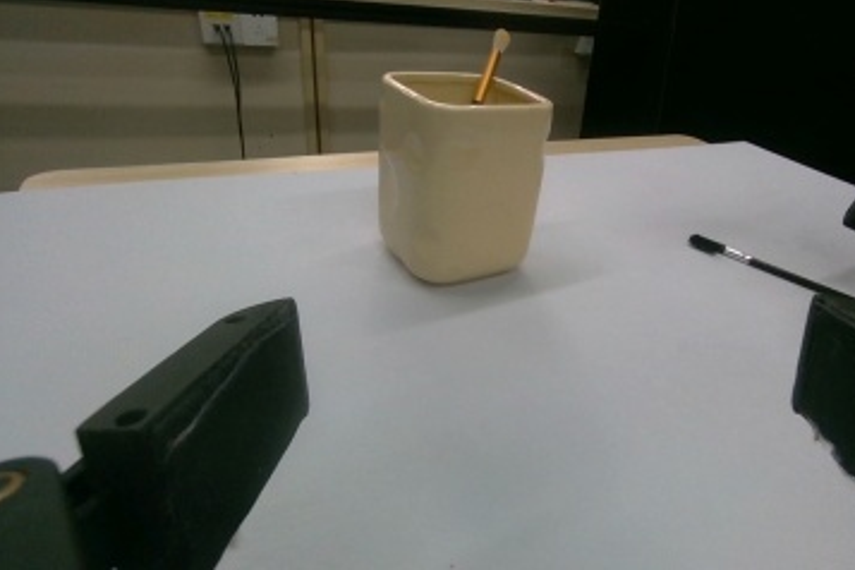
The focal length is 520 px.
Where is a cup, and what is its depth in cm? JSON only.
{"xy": [463, 176], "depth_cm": 27.7}
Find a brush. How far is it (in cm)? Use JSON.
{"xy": [767, 269], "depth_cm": 39.1}
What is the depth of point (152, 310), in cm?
26.7
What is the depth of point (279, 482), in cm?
19.1
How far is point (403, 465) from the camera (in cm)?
20.4
